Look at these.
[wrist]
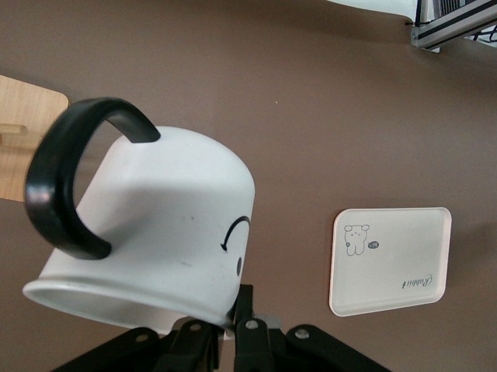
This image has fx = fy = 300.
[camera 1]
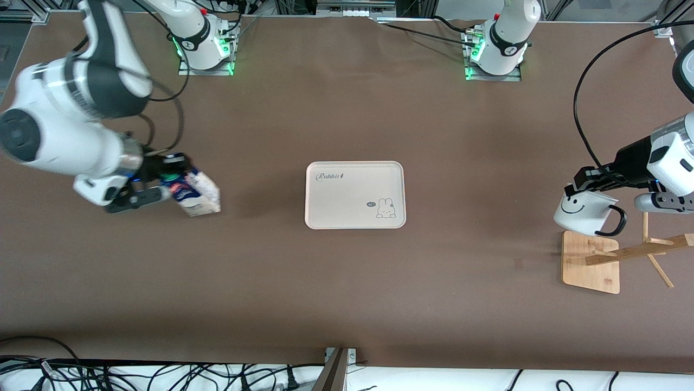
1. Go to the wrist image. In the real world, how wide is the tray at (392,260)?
8.7 inches.
